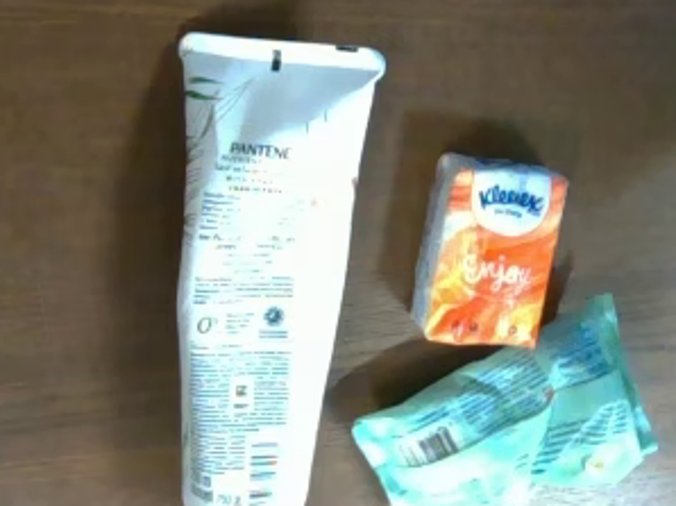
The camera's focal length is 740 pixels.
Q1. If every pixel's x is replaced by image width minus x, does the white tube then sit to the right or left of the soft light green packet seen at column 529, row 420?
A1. right

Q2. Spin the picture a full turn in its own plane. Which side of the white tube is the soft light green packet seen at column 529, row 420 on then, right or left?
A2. right

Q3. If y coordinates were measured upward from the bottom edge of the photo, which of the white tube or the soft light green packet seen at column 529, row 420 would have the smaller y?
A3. the soft light green packet

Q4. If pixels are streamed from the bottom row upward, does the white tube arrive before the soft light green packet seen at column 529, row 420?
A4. no

